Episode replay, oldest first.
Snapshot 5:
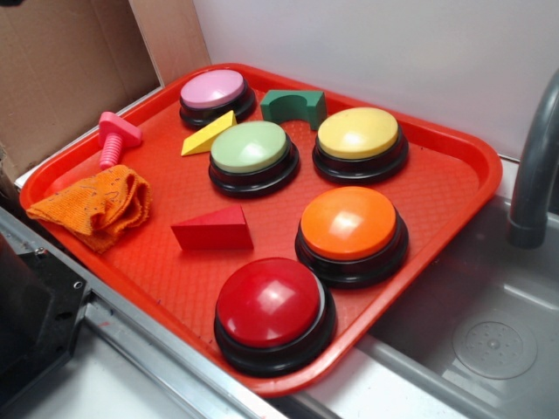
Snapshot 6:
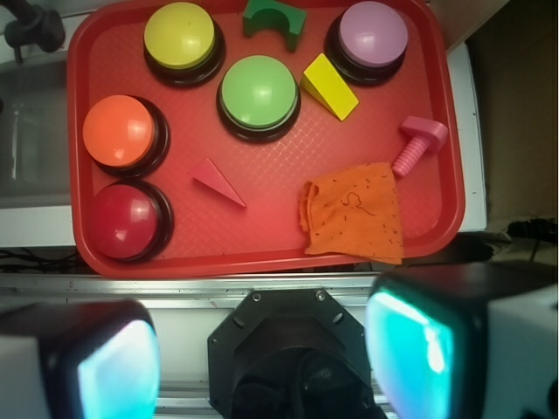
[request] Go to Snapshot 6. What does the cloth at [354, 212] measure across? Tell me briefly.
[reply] The cloth at [354, 212]: about 10.2 cm.
